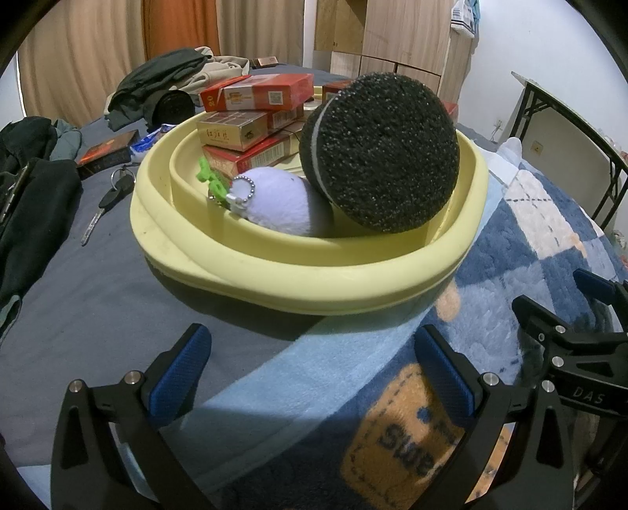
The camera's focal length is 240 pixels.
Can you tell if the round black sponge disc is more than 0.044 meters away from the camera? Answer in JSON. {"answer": true}
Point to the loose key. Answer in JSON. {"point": [106, 206]}
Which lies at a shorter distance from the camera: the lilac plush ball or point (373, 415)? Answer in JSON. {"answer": "point (373, 415)"}
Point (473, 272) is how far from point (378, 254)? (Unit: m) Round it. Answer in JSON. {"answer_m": 0.07}
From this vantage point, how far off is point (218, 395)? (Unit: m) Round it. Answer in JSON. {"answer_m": 0.08}
